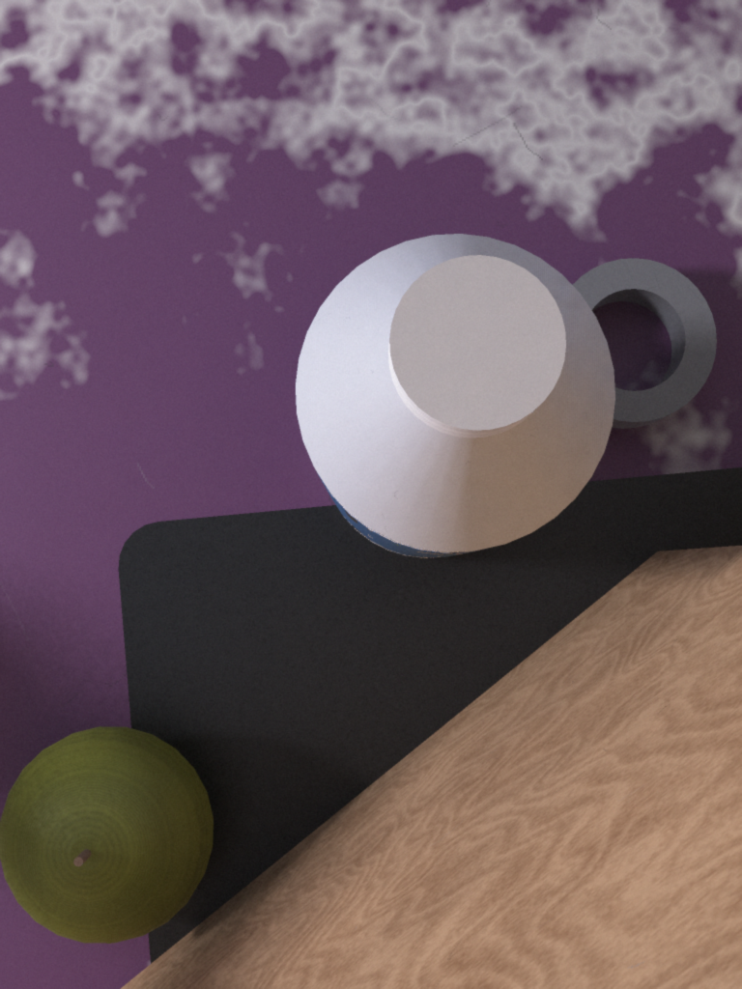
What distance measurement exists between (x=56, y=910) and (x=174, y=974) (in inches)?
1.47

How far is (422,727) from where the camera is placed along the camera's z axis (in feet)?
1.382

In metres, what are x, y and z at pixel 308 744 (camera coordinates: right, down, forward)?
(-0.020, 0.080, 0.421)

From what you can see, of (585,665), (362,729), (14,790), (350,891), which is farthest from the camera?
(362,729)

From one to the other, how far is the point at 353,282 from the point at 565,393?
0.054 meters

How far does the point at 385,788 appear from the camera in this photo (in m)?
0.391

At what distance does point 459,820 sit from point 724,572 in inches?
3.50

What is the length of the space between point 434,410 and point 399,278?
52mm

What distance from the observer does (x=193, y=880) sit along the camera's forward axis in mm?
380

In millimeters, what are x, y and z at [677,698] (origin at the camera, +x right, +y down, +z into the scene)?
(55, 37, 238)

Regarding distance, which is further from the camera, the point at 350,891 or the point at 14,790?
the point at 14,790

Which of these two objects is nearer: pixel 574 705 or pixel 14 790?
pixel 574 705

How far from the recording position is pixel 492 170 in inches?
17.02

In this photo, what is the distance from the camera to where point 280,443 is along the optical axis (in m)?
0.427

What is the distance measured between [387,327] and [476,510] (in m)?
0.043

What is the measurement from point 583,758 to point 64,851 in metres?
0.175

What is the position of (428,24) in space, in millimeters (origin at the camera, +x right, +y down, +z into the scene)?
(19, -155, 435)

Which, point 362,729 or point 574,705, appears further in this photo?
point 362,729

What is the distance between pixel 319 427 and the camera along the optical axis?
0.910 ft

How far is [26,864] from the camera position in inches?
14.44

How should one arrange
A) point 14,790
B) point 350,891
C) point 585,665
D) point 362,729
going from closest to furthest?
point 350,891
point 585,665
point 14,790
point 362,729

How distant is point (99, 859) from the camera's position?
36.3cm

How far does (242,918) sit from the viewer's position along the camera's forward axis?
36.7 centimetres
